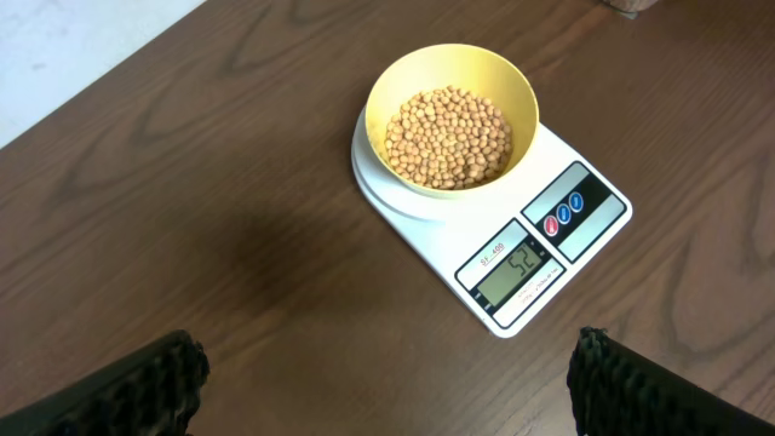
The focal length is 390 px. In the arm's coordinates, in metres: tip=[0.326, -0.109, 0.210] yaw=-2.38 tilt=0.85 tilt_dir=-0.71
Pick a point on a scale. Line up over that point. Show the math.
Scale: at (423, 224)
Spot straight below the gripper: (417, 371)
Gap right in the image ≈ 0.007 m
Gap up in the image ≈ 0.108 m
Image right, in the arm's axes = (cos(yaw), sin(yaw)) = (cos(-2.38), sin(-2.38)) = (-0.724, -0.690)
Image up, in the arm's axes = (-sin(yaw), cos(yaw)) = (0.690, -0.724)
Move = gap right · image right + gap up · image up = 0.007 · (-0.724, -0.690) + 0.108 · (0.690, -0.724) = (0.069, -0.083) m
New position = tip + move = (0.326, -0.109) + (0.069, -0.083) = (0.395, -0.192) m
Length of the move = √(0.069² + (-0.083)²) = 0.108 m
Lined up to begin with (within 0.02 m)? 0.108 ≥ 0.02, so no
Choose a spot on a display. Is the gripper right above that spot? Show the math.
Display: at (522, 263)
Spot straight below the gripper: (417, 371)
Gap right in the image ≈ 0.081 m
Gap up in the image ≈ 0.078 m
Image right, in the arm's axes = (cos(yaw), sin(yaw)) = (cos(-2.38), sin(-2.38)) = (-0.724, -0.690)
Image up, in the arm's axes = (-sin(yaw), cos(yaw)) = (0.690, -0.724)
Move = gap right · image right + gap up · image up = 0.081 · (-0.724, -0.690) + 0.078 · (0.690, -0.724) = (-0.005, -0.112) m
New position = tip + move = (0.326, -0.109) + (-0.005, -0.112) = (0.321, -0.221) m
Length of the move = √((-0.005)² + (-0.112)²) = 0.112 m
Lined up (within 0.02 m)? 0.112 ≥ 0.02, so no
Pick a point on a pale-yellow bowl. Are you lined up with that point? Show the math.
Pale-yellow bowl: at (451, 51)
Spot straight below the gripper: (417, 371)
Gap right in the image ≈ 0.031 m
Gap up in the image ≈ 0.224 m
Image right, in the arm's axes = (cos(yaw), sin(yaw)) = (cos(-2.38), sin(-2.38)) = (-0.724, -0.690)
Image up, in the arm's axes = (-sin(yaw), cos(yaw)) = (0.690, -0.724)
Move = gap right · image right + gap up · image up = 0.031 · (-0.724, -0.690) + 0.224 · (0.690, -0.724) = (0.132, -0.184) m
New position = tip + move = (0.326, -0.109) + (0.132, -0.184) = (0.458, -0.293) m
Length of the move = √(0.132² + (-0.184)²) = 0.226 m
Lined up (within 0.02 m)? 0.226 ≥ 0.02, so no
